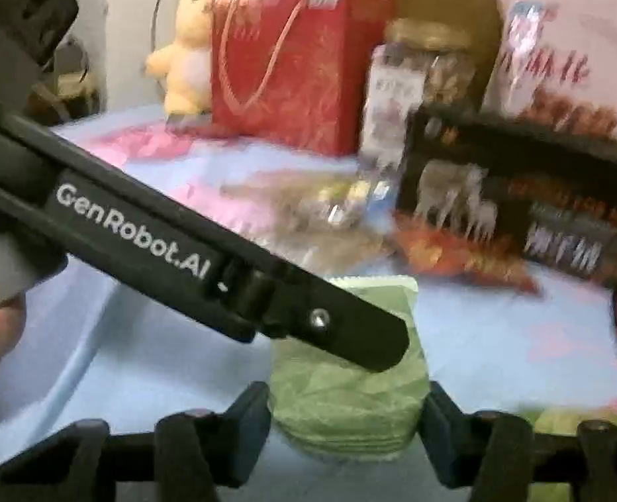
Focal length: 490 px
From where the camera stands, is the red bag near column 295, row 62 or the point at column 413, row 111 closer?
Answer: point at column 413, row 111
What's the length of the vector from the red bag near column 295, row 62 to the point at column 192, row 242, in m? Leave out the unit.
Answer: 0.443
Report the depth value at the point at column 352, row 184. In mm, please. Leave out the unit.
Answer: 293
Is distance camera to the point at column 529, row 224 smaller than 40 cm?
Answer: Yes.
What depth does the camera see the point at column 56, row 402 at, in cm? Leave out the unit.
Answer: 17.2
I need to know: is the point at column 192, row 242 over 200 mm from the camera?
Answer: No.
